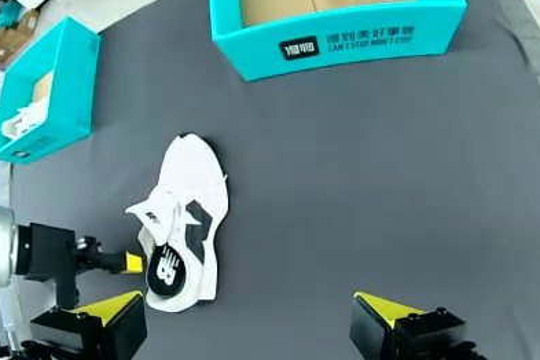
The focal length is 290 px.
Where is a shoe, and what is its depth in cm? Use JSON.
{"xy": [180, 217], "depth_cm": 41.4}
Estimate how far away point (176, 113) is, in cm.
53.1
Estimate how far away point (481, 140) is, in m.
0.35
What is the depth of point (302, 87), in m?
0.46
